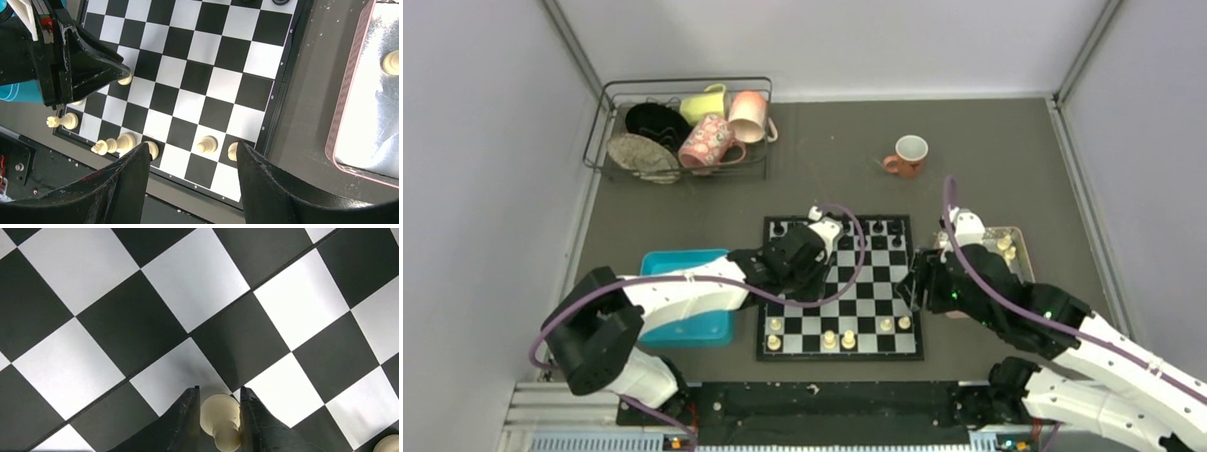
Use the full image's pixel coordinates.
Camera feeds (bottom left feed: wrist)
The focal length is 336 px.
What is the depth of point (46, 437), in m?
0.158
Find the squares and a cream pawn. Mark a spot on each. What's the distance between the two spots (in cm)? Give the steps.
Squares: at (196, 275), depth ≈ 14.9 cm
Cream pawn: at (221, 419), depth ≈ 14.9 cm
Difference across the image ≈ 6.5 cm
Depth difference = 14.9 − 14.9 = 0.0 cm
Straight-line distance = √(difference across the image² + depth difference²) = √(6.5² + 0.0²) = 6.5 cm
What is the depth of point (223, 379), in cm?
16.3
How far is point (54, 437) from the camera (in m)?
0.159
